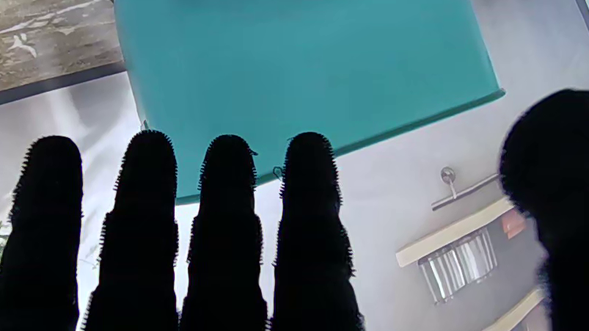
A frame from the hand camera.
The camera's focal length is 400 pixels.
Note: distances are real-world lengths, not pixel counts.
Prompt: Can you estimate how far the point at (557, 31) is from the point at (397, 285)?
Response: 67.8 centimeters

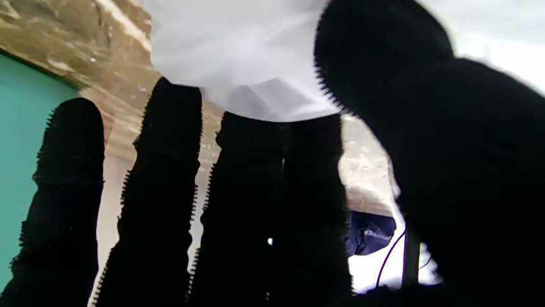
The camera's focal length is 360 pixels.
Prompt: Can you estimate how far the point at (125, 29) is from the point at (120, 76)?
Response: 5.9 centimeters

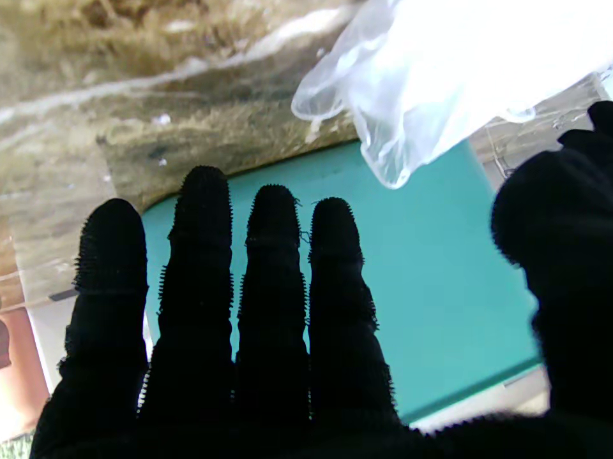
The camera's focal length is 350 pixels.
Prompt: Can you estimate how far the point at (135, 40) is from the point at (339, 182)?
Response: 13.6 centimeters

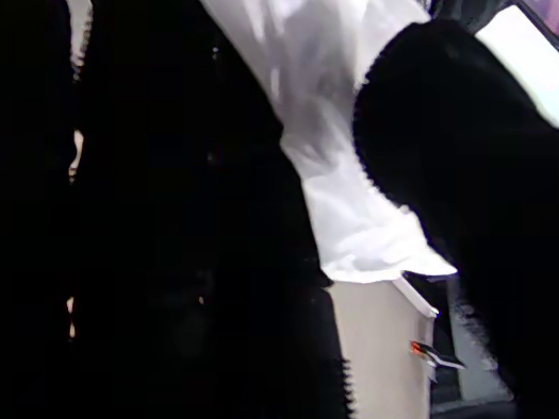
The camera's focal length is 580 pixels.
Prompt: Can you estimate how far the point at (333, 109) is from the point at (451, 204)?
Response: 4.0 centimeters

